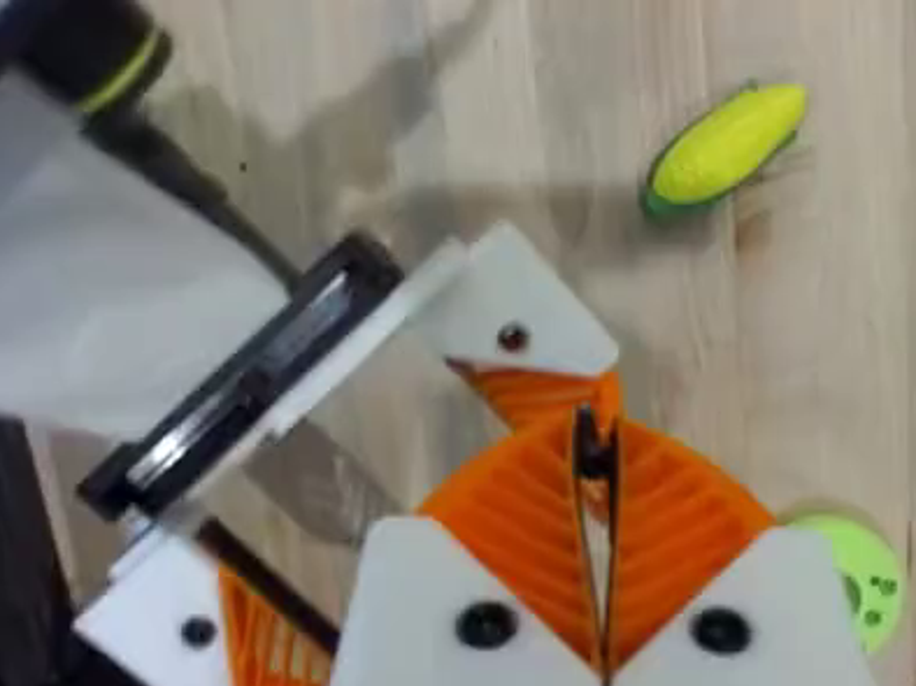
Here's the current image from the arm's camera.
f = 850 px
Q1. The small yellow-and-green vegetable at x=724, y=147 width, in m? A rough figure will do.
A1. 0.03

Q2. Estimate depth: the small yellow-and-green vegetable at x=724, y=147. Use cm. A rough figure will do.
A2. 39

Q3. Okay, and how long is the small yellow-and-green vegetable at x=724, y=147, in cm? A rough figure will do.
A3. 9

